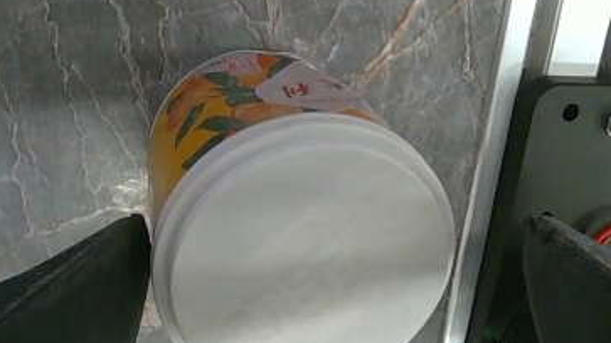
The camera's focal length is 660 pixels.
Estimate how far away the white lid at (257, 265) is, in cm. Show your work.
True span ≈ 6.4 cm
Endpoints: (154, 295), (449, 210)
Span in pixels = √((449 - 154)² + (295 - 210)²) = 307 px
Depth = focal length · true span / span in pixels = 660 · 6.4 / 307 = 13.8 cm
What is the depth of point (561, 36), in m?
0.217
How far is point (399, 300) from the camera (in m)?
0.147
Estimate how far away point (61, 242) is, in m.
0.197
